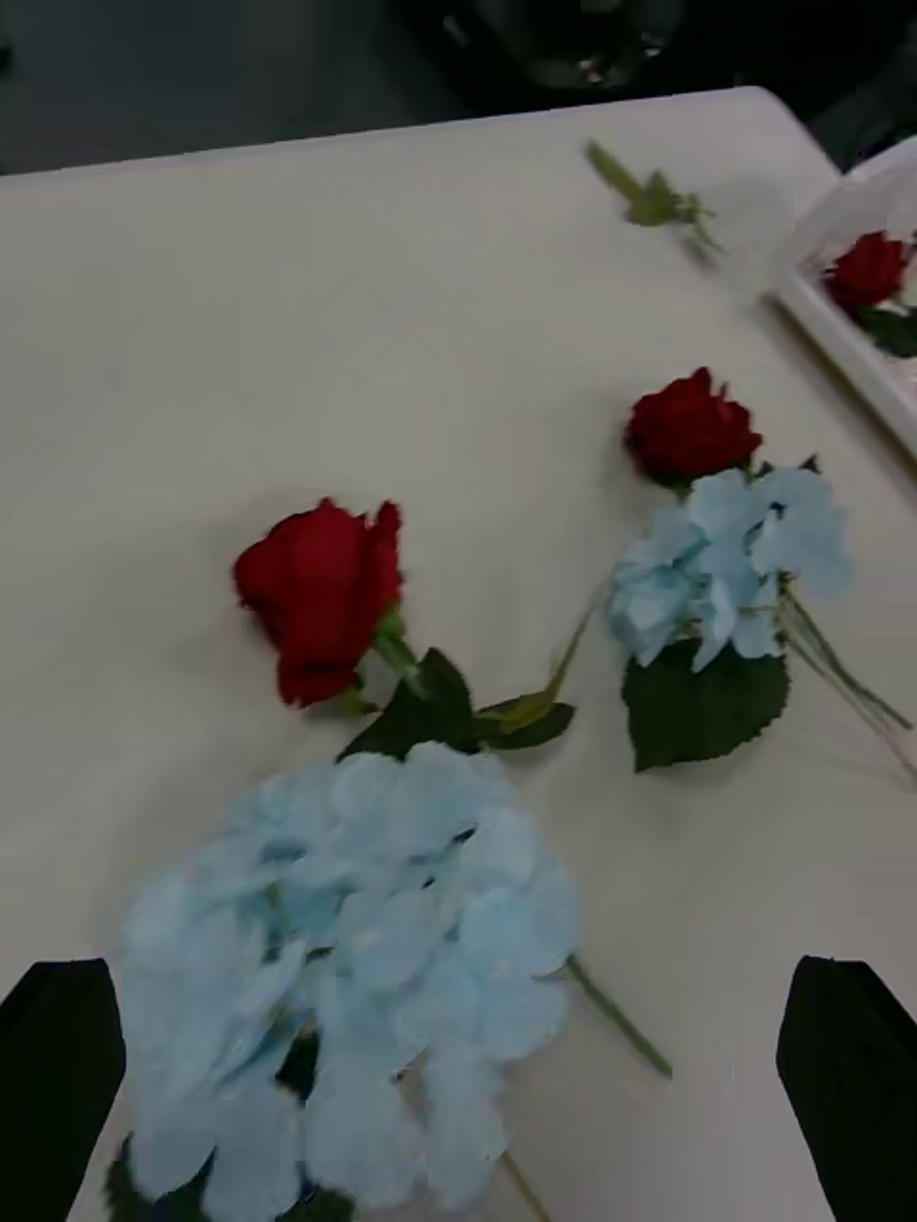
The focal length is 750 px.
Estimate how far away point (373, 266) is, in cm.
48.7
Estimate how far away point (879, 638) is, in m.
0.583
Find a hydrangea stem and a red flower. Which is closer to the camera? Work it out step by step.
Hydrangea stem: at (602, 1003), depth ≈ 35.1 cm
Red flower: at (323, 587), depth ≈ 30.5 cm
Depths: 30.5 < 35.1
Closer to the camera: red flower
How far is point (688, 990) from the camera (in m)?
0.378
